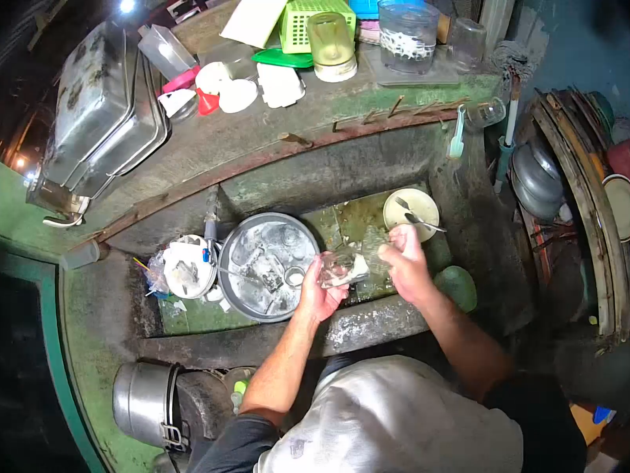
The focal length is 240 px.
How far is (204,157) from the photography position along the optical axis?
51.6 centimetres

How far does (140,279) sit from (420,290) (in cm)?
112.5

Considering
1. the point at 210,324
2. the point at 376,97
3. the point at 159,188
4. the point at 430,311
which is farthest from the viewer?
the point at 210,324

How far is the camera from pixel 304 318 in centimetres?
45.9

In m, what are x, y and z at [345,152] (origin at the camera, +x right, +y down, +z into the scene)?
(0.082, -0.229, 0.630)

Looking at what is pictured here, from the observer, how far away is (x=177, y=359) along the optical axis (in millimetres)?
727

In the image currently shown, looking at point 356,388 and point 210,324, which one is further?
point 210,324

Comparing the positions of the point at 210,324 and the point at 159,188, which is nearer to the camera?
the point at 159,188

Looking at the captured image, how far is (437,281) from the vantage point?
622 millimetres

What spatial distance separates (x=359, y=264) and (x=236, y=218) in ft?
1.889

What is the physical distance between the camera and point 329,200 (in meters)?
0.910

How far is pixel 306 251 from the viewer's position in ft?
2.718

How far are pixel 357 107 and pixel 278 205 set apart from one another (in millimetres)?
460

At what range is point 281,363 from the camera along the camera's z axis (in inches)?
15.90

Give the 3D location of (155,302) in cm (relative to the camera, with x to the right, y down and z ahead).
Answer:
(-77.5, 31.5, 96.1)

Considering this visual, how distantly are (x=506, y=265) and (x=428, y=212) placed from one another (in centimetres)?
39.3

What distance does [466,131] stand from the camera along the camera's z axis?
543 millimetres

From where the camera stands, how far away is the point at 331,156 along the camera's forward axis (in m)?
0.640

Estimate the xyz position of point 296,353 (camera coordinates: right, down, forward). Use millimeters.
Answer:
(-37, 220, 421)

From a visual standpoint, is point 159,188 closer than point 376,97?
No

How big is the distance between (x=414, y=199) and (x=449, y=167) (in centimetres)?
25.2

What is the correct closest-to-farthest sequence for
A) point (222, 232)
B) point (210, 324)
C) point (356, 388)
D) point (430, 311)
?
point (356, 388)
point (430, 311)
point (222, 232)
point (210, 324)

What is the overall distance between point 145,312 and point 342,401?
3.299 ft
